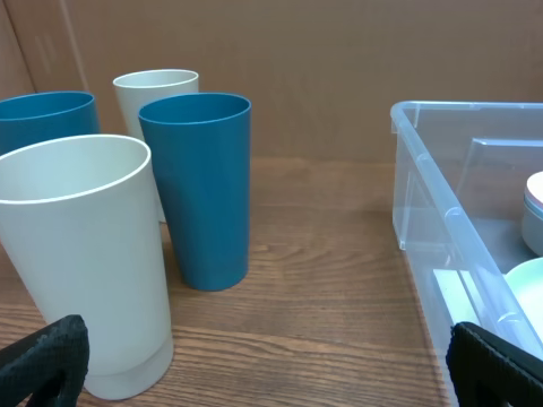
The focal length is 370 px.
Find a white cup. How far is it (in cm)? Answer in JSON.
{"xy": [97, 277], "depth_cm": 19.7}
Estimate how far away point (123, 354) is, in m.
0.230
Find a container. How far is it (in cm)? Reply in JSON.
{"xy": [472, 146], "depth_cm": 39.7}
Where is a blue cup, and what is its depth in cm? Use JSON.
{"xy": [196, 123], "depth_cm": 25.4}
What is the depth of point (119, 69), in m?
0.594
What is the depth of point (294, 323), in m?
0.311
